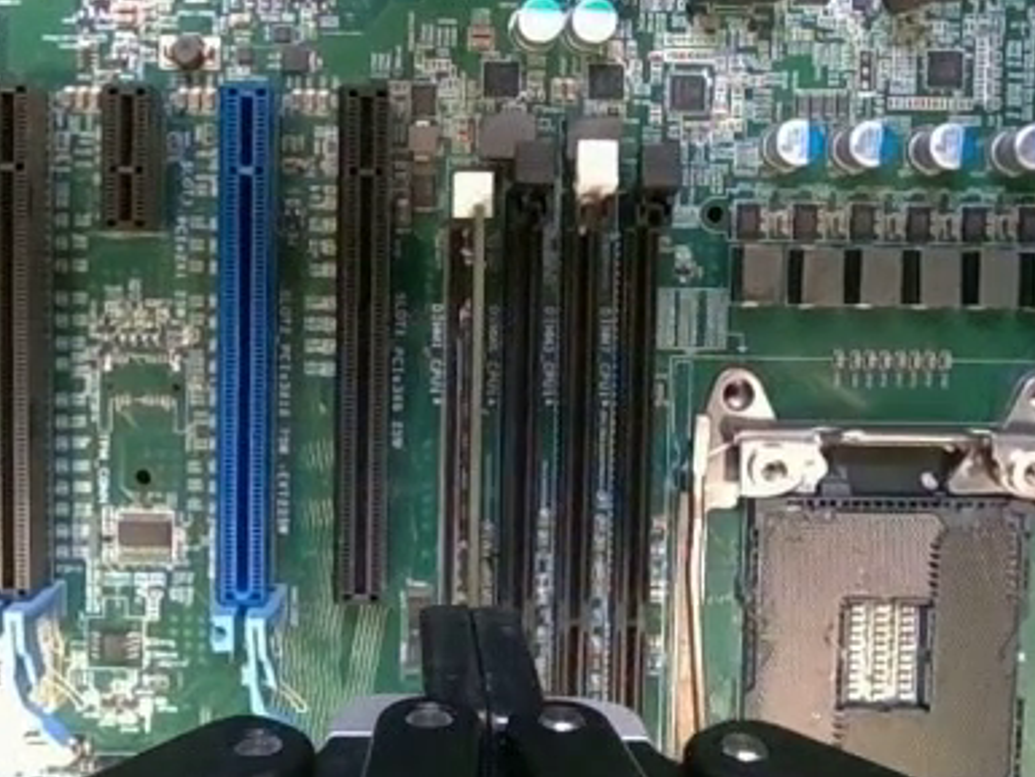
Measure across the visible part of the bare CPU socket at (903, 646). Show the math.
Real span: about 4.9 cm
Endpoints: (749, 639), (1015, 652)
Span in pixels = sqrt((1015 - 749)^2 + (652 - 639)^2) = 266 px
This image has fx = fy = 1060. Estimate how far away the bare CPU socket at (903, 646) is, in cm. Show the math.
Distance from the camera = focal length * real span / span in pixels = 1060 * 4.9 / 266 = 19.5 cm
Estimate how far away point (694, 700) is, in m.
0.187
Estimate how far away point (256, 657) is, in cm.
18.3
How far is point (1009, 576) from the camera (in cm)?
19.0
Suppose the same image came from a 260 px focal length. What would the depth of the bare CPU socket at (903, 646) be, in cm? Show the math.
Distance from the camera = focal length * real span / span in pixels = 260 * 4.9 / 266 = 4.8 cm
